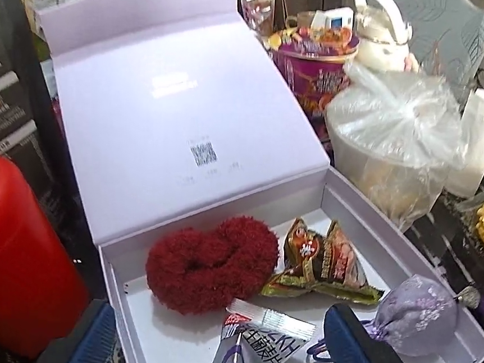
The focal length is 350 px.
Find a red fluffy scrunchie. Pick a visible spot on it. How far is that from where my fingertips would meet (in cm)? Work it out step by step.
Where the fingertips would meet: pixel (215, 303), depth ≈ 13.1 cm
Red fluffy scrunchie: pixel (197, 270), depth ≈ 25.1 cm
Ahead = object depth − fingertip depth = 25.1 − 13.1 = 12.0 cm
Right of the fingertips ≈ -1.3 cm
Down from the fingertips ≈ 0.7 cm
Distance = √(ahead² + right² + down²) = √(12.0² + (-1.3)² + 0.7²) = 12.1 cm
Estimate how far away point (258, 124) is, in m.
0.313
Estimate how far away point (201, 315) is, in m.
0.275
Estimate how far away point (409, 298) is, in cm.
20.2
